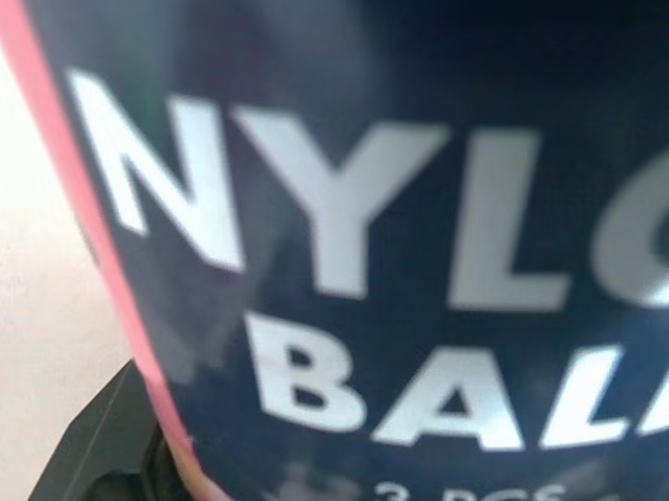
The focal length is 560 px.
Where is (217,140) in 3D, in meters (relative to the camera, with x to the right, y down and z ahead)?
(-0.009, -0.008, 0.042)

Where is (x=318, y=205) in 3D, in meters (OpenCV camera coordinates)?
(-0.001, -0.003, 0.042)

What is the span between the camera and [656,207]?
0.132ft

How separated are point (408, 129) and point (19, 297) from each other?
0.317 feet

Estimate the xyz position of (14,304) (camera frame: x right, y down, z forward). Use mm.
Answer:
(-61, 10, 107)

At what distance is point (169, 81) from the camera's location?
0.041 metres

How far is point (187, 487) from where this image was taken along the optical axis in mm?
64

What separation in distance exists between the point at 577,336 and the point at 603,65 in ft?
0.071

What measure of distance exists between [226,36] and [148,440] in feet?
0.147

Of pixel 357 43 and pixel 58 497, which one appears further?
pixel 58 497

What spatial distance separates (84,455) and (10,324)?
5.8 cm

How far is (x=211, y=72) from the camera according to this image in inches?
1.57

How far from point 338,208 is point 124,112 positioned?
0.019 metres

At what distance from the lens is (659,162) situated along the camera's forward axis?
39 mm

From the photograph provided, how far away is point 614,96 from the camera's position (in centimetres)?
3.6

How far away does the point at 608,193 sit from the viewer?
0.040 meters

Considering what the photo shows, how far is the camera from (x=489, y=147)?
0.038m

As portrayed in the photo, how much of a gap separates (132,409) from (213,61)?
0.044 meters

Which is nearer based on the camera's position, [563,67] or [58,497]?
[563,67]

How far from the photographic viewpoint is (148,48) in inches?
1.60
